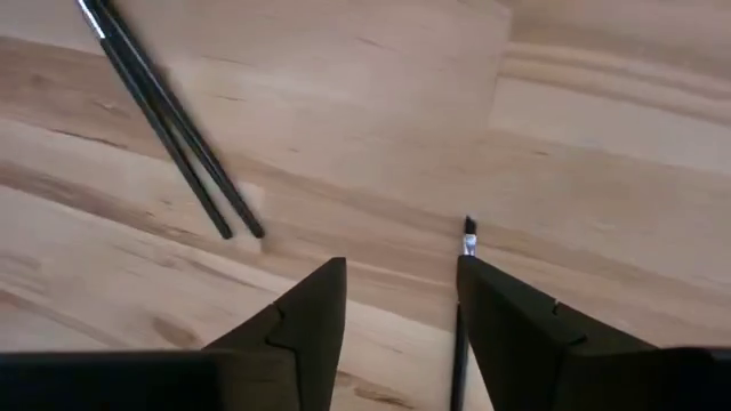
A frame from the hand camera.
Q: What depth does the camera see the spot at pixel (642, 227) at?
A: 12.6 cm
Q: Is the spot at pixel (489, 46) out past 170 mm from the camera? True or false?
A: false
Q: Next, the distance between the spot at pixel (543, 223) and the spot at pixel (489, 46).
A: 6.5 cm
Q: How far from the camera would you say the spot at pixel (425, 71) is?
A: 13.1 cm
